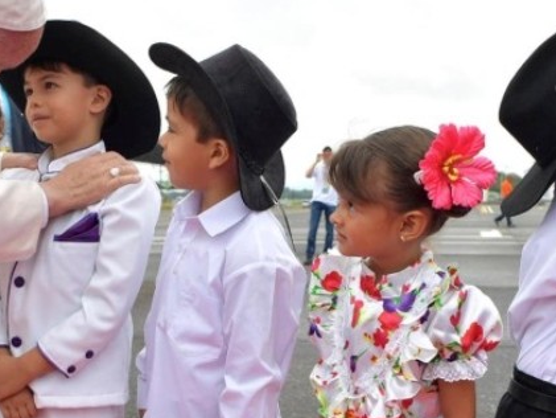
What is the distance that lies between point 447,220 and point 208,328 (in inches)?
25.7

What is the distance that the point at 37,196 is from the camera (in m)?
2.18

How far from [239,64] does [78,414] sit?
3.42 ft

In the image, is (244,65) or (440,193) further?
(244,65)

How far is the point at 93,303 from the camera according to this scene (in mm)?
2325

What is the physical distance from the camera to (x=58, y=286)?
238cm

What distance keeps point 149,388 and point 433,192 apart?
928 millimetres

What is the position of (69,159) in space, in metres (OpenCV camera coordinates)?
(-0.60, -0.14, 2.48)

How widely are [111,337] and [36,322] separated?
0.22 m

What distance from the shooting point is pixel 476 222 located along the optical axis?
2629cm

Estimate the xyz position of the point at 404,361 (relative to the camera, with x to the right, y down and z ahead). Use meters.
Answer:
(0.29, 0.35, 2.02)

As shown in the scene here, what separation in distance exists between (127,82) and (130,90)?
0.11 ft

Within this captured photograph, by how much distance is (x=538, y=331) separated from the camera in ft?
6.80

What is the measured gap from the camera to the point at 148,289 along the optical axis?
974 centimetres

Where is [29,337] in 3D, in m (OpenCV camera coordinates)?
(-0.69, 0.36, 2.39)

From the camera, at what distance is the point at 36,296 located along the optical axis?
2398mm

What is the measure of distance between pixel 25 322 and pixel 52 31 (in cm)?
81

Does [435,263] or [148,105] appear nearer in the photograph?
[435,263]

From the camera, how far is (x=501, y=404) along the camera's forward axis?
220 cm

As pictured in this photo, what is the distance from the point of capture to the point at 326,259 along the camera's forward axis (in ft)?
7.40
